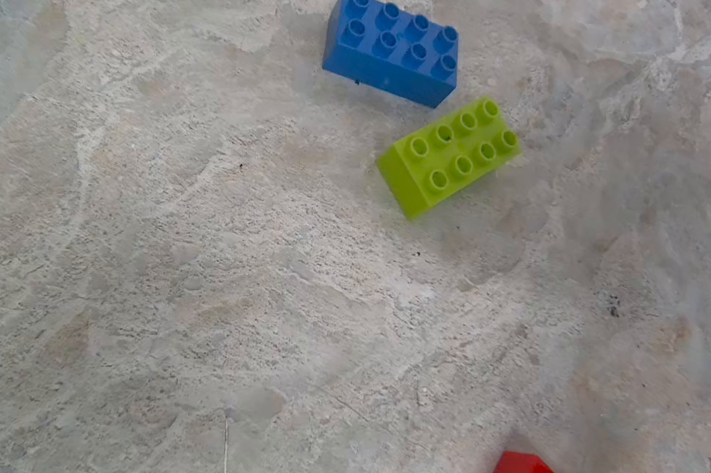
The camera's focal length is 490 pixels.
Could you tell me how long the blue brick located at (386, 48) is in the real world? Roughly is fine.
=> around 64 mm
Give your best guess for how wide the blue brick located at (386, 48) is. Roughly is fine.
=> around 37 mm
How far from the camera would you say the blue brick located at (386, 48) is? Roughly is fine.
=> around 222 mm
